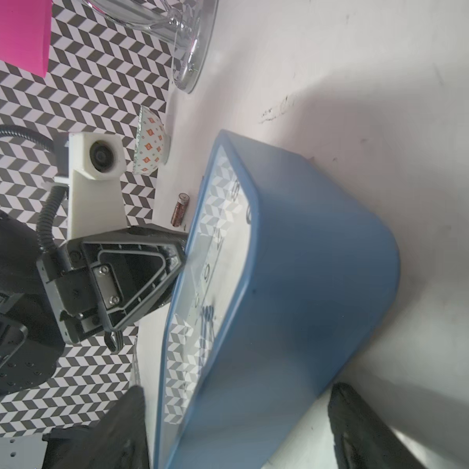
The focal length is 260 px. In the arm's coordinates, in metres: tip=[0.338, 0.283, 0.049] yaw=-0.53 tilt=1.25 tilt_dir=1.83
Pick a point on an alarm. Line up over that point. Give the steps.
Alarm: pixel (278, 285)
Where the gripper would land: (216, 390)
Offset right in the image ≈ 0.042 m
Offset up in the image ≈ 0.031 m
Image right, in the arm's axes = (cos(yaw), sin(yaw)) = (cos(-0.53), sin(-0.53)) = (0.863, -0.506)
Image up, in the arm's axes = (-sin(yaw), cos(yaw)) = (0.506, 0.863)
Move = offset right × image right + offset up × image up = 0.042 × (0.863, -0.506) + 0.031 × (0.506, 0.863) = (0.052, 0.006) m
New position = tip + move = (0.338, 0.283) + (0.052, 0.006) = (0.390, 0.289) m
Length of the move = √(0.052² + 0.006²) = 0.052 m
Lined up before moving (within 0.02 m)? 0.052 ≥ 0.02, so no
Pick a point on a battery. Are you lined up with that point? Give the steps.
Battery: pixel (180, 208)
Where the gripper would land: (216, 390)
Offset right in the image ≈ -0.171 m
Offset up in the image ≈ 0.134 m
Image right, in the arm's axes = (cos(yaw), sin(yaw)) = (cos(-0.53), sin(-0.53)) = (0.863, -0.506)
Image up, in the arm's axes = (-sin(yaw), cos(yaw)) = (0.506, 0.863)
Move = offset right × image right + offset up × image up = -0.171 × (0.863, -0.506) + 0.134 × (0.506, 0.863) = (-0.080, 0.202) m
New position = tip + move = (0.338, 0.283) + (-0.080, 0.202) = (0.258, 0.485) m
Length of the move = √((-0.080)² + 0.202²) = 0.217 m
Lined up (within 0.02 m)? 0.217 ≥ 0.02, so no
